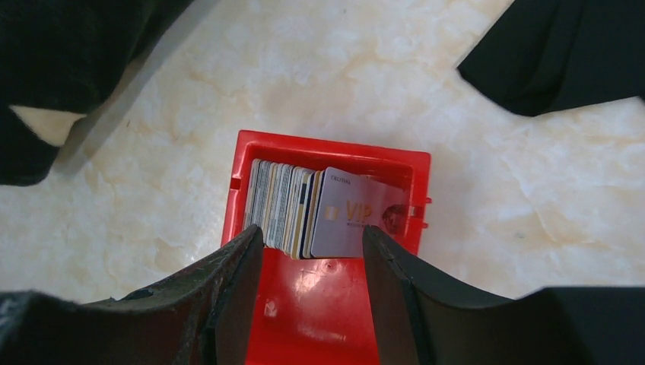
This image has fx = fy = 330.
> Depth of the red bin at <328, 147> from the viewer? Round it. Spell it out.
Twenty centimetres
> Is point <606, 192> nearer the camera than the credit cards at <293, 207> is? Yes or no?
No
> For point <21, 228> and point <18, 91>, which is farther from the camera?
Point <21, 228>
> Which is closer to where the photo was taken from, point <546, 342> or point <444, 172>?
Point <546, 342>
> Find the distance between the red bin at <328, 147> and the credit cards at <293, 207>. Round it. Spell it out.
Four centimetres
